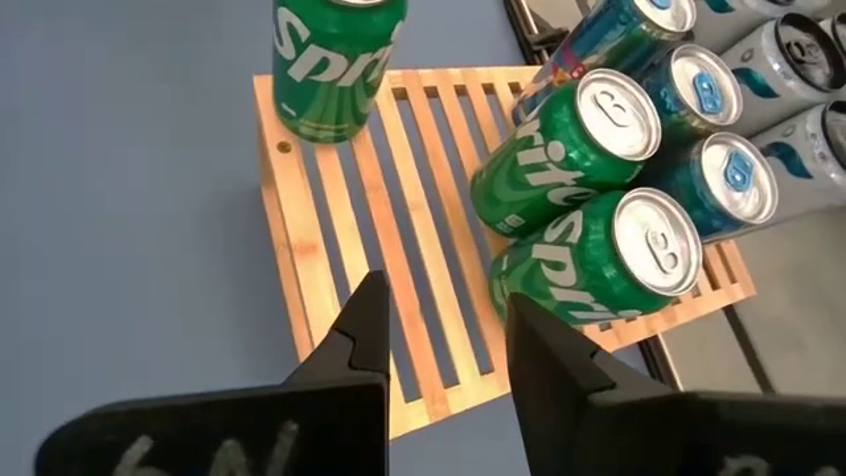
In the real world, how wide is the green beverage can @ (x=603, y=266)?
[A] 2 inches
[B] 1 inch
A
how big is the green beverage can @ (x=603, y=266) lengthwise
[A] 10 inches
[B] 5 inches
B
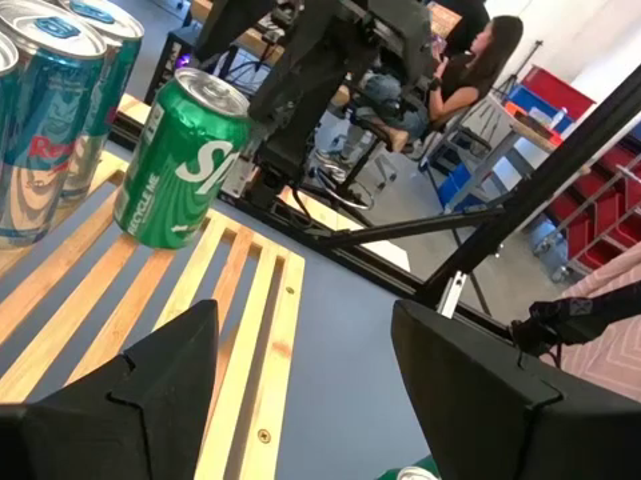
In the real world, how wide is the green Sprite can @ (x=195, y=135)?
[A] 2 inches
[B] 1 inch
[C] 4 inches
A
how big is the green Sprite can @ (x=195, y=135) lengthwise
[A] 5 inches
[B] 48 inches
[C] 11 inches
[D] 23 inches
A
